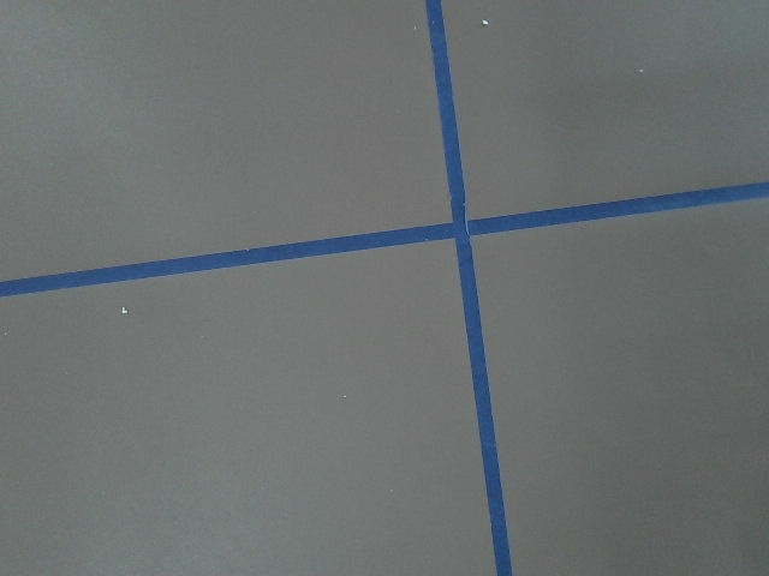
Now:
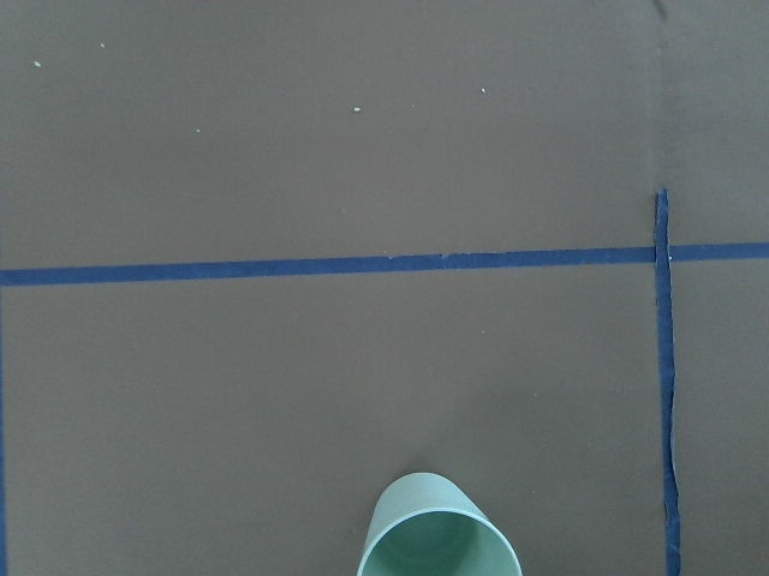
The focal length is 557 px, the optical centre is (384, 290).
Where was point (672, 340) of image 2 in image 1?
out of view
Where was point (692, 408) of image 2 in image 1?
out of view
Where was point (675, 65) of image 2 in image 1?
out of view
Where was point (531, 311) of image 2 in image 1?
out of view
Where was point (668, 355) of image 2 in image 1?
out of view
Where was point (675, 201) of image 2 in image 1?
out of view
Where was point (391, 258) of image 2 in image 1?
out of view
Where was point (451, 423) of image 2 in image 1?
out of view
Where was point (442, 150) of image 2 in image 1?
out of view
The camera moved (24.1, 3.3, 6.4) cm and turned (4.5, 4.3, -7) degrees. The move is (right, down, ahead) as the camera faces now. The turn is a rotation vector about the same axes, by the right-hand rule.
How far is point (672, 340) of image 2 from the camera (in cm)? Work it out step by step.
Match in image 1: out of view, so can't triangulate
Depth ≈ 32.2 cm
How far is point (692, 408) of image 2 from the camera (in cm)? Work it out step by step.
Match in image 1: out of view, so can't triangulate
Depth ≈ 32.1 cm
